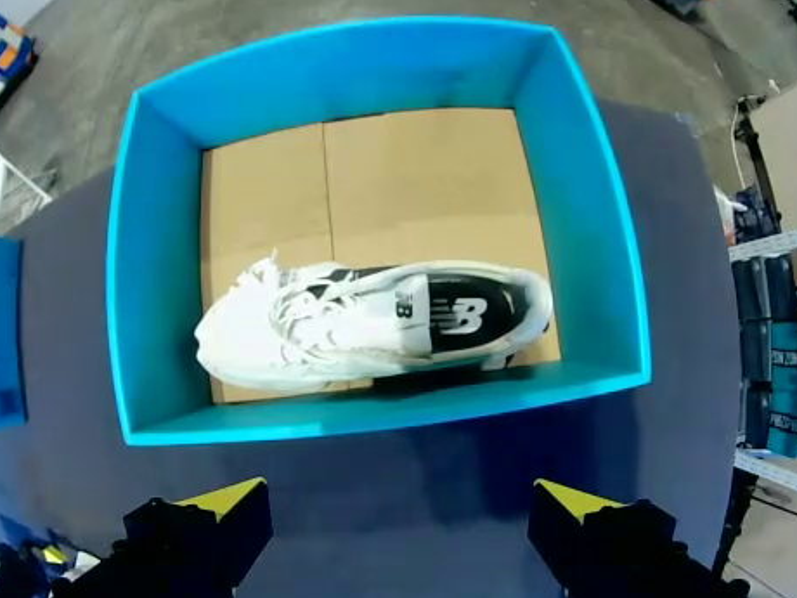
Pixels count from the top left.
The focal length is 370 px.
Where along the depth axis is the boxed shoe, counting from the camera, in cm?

roughly 23.8 centimetres

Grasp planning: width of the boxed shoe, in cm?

roughly 7.6 centimetres

